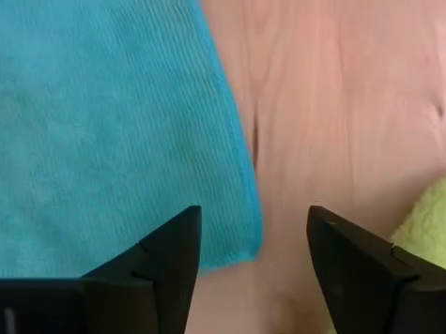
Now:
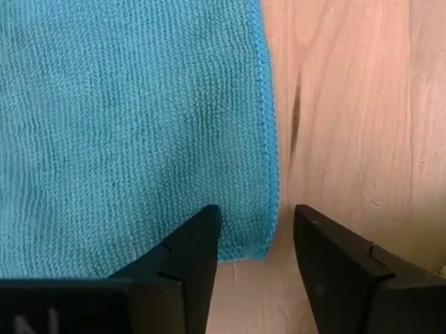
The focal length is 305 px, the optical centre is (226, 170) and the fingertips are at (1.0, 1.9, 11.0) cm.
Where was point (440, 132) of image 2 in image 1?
[372, 144]
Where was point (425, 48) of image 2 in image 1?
[354, 80]
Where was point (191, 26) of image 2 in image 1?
[165, 79]
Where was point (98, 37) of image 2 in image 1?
[89, 93]
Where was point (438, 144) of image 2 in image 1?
[371, 153]
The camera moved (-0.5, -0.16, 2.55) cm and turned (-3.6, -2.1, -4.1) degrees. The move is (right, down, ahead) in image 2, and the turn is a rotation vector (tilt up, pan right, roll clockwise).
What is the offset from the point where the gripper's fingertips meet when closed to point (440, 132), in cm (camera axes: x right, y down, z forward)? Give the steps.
Same point in image 1: (372, 144)
Lens distortion: small
Corrected for the turn = (372, 144) rotated by (3.6, 2.1, 4.1) degrees = (389, 135)
Parallax in x = 389 - 440 = -51 px
Pixels from centre = 389 - 226 = 163 px
Depth = (focal length · move right - pixels from centre · move ahead) / parallax = (305 · (-0.5) - 163 · 2.55) / (-51) = (-152.5 - 415.65) / (-51) = -568.15 / (-51) = 11.1 cm
Right of the camera = (x - centre x) · depth / focal length = (440 - 226) · 11.1 / 305 = 7.8 cm
Down from the camera = (y - centre y) · depth / focal length = (132 - 170) · 11.1 / 305 = -1.4 cm
From the fingertips = (right, down, depth) - fingertips = (7.8, -1.4, 11.1) - (1.0, 1.9, 11.0) = (6.8, -3.3, 0.1) cm
Between the fingers? no
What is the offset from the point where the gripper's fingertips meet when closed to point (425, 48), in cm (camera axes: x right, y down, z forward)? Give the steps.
Same point in image 1: (354, 80)
Lens distortion: small
Corrected for the turn = (354, 80) rotated by (3.6, 2.1, 4.1) degrees = (377, 67)
Parallax in x = 377 - 425 = -48 px
Pixels from centre = 377 - 226 = 151 px
Depth = (focal length · move right - pixels from centre · move ahead) / parallax = (305 · (-0.5) - 151 · 2.55) / (-48) = (-152.5 - 385.05) / (-48) = -537.55 / (-48) = 11.2 cm
Right of the camera ≈ 7.4 cm
Down from the camera ≈ -4.6 cm
From the fingertips = (right, down, depth) - fingertips = (7.4, -4.6, 11.2) - (1.0, 1.9, 11.0) = (6.4, -6.5, 0.2) cm
Between the fingers? no
